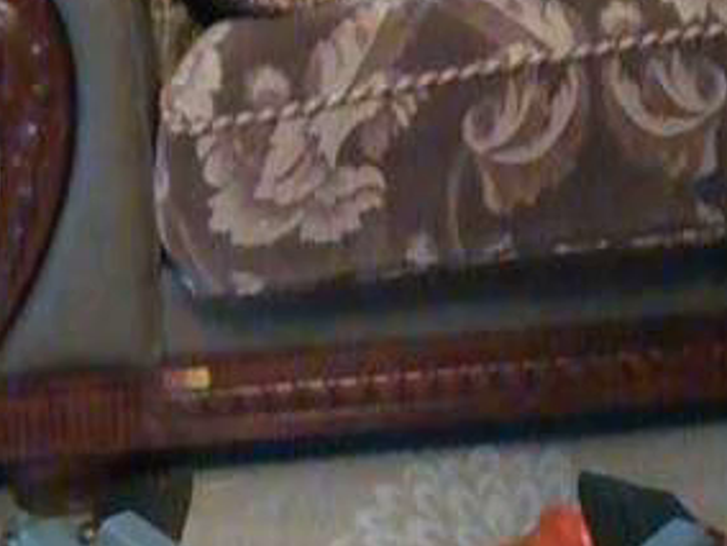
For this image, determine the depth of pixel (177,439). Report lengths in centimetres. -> 104.2 centimetres
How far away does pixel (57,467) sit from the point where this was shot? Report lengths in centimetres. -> 106.3 centimetres
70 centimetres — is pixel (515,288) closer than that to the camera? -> No
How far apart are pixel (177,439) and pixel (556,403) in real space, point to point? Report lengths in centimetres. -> 47.6 centimetres
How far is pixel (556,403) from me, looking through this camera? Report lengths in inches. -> 41.8 inches
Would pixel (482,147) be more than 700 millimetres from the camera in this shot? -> Yes
